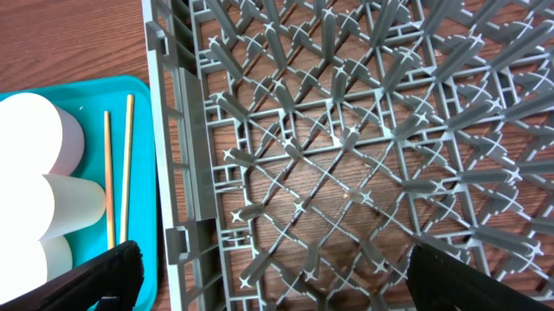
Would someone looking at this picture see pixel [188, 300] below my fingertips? Yes.
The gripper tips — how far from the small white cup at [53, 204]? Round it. Roughly 28 cm.
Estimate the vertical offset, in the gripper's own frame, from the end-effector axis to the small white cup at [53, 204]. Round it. Down 9 cm.
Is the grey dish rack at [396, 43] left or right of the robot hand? Right.
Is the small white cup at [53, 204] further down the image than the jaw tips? No.
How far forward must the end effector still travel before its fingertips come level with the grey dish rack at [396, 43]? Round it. Roughly 25 cm.
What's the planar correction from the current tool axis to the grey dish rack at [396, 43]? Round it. Right 13 cm / up 5 cm.
